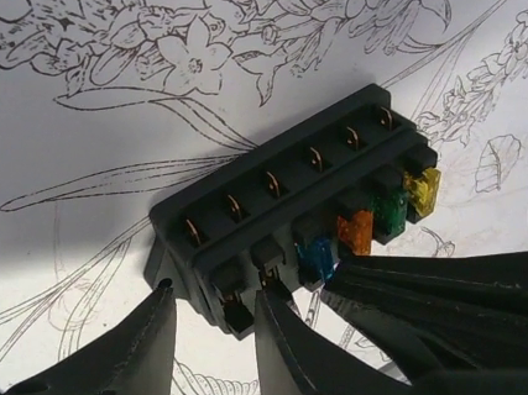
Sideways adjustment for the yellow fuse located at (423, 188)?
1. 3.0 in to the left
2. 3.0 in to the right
2.
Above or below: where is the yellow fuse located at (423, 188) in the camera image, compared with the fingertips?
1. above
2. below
1.
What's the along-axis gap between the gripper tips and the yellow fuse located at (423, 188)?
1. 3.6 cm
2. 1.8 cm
1.
